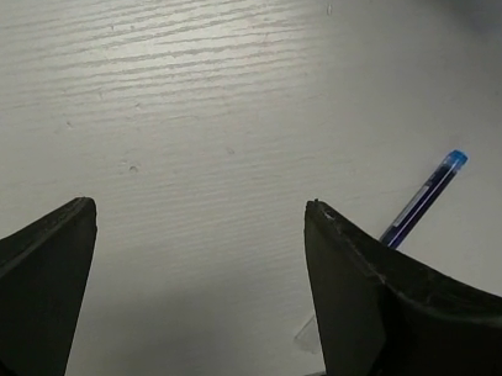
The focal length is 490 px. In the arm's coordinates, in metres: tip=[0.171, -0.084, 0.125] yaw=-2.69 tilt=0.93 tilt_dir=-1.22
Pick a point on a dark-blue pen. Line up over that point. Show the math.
Dark-blue pen: pixel (422, 200)
Spot straight below the gripper: (179, 195)
Error right in the image ≈ 0.137 m
Error up in the image ≈ -0.003 m
Image right, in the arm's axes = (cos(yaw), sin(yaw)) = (cos(-2.69), sin(-2.69)) = (-0.900, -0.436)
Image up, in the arm's axes = (-sin(yaw), cos(yaw)) = (0.436, -0.900)
Move = error right × image right + error up × image up = 0.137 × (-0.900, -0.436) + (-0.003) × (0.436, -0.900) = (-0.125, -0.057) m
Target = tip + move = (0.171, -0.084) + (-0.125, -0.057) = (0.046, -0.141) m
Length of the move = √((-0.125)² + (-0.057)²) = 0.137 m
Lined up already (within 0.02 m)? 0.137 ≥ 0.02, so no
